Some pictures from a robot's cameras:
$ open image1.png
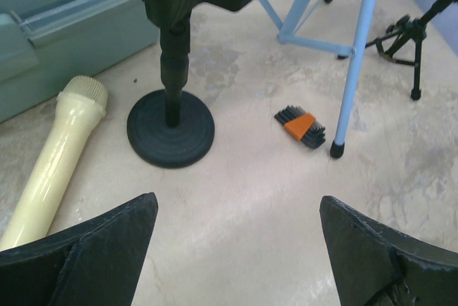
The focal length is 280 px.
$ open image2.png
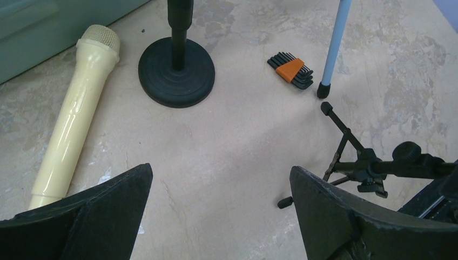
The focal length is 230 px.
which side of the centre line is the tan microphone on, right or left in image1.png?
left

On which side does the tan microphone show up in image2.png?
left

